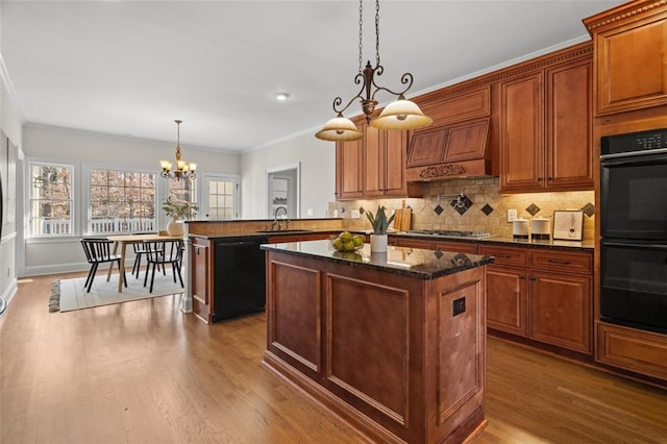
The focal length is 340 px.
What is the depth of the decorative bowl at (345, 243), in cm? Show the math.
Endpoints: (331, 241), (364, 241)
True size: about 21.0 cm
Apparent size = 364 - 331 = 33 px
Distance = focal length * true size / apparent size = 340 * 21.0 / 33 = 216.4 cm
